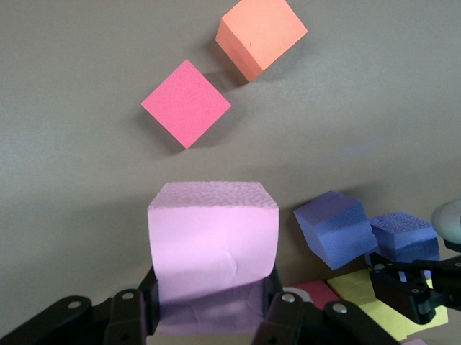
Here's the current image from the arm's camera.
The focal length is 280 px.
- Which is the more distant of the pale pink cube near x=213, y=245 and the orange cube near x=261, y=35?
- The orange cube
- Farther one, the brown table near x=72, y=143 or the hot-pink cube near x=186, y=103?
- The brown table
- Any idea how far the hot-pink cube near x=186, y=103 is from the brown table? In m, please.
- About 0.143 metres
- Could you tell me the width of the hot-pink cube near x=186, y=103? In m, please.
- About 0.059 metres
